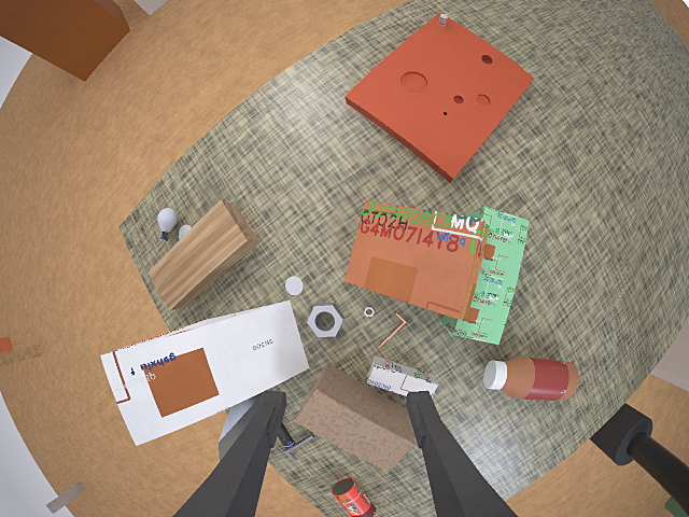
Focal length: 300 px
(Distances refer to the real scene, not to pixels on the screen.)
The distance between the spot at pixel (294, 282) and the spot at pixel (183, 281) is 12.5 centimetres.
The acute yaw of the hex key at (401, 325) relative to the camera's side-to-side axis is 46°.
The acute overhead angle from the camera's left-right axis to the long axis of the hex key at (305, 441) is 42°.
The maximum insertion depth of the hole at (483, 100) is 0.4 centimetres.
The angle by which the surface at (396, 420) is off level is 90°.
